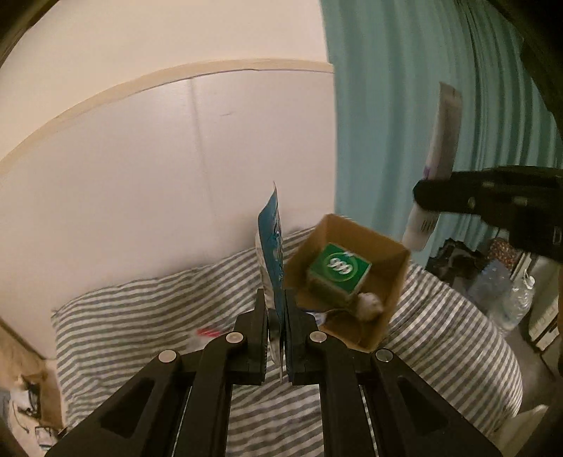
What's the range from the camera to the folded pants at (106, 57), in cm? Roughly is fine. I can't spot any folded pants.
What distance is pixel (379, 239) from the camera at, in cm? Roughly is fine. Roughly 37 cm.
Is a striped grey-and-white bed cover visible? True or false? true
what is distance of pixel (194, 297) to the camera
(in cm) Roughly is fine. Pixel (194, 297) sits about 42 cm away.
